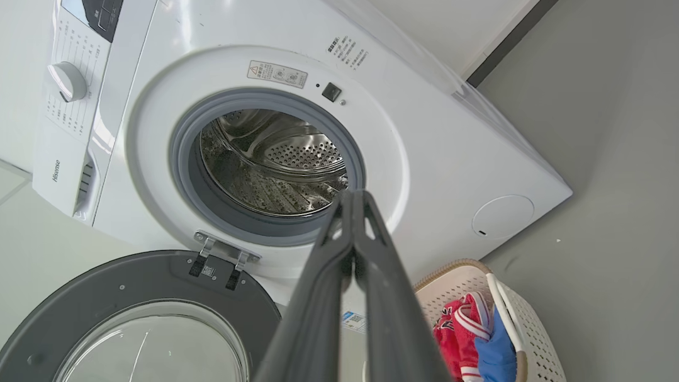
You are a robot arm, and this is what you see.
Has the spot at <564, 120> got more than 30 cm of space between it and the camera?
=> yes
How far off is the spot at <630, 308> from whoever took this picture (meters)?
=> approximately 0.424 m
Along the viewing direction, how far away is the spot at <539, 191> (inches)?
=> approximately 21.3 in
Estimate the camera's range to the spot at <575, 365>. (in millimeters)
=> approximately 454 mm
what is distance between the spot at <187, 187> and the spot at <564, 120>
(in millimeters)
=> approximately 804 mm
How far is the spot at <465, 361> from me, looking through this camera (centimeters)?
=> approximately 48.9 cm
